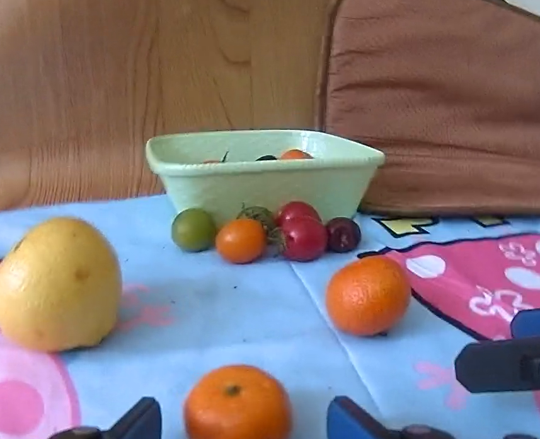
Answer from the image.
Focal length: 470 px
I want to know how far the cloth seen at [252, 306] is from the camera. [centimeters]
~24.1 cm
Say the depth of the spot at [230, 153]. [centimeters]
~45.9 cm
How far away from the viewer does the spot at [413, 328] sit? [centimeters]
~22.2 cm
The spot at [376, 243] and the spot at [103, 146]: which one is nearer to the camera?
the spot at [376, 243]
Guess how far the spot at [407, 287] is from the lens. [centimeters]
~21.2 cm
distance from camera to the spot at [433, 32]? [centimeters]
~45.8 cm
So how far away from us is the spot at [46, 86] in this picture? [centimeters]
~40.6 cm
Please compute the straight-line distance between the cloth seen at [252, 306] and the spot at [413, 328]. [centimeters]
~8.3 cm
